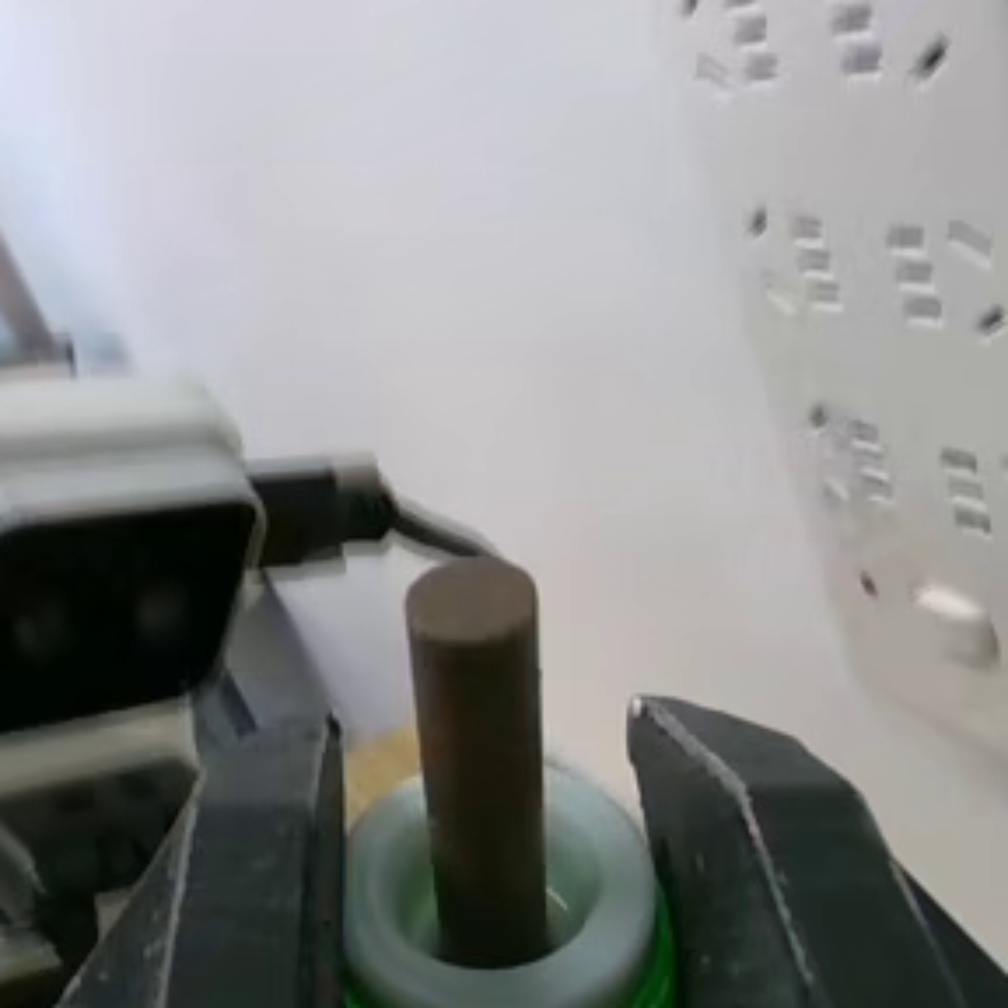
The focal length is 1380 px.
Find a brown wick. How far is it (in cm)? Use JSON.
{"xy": [470, 708], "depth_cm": 7.8}
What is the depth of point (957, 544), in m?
0.238
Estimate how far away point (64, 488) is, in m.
0.170
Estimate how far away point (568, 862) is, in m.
0.088
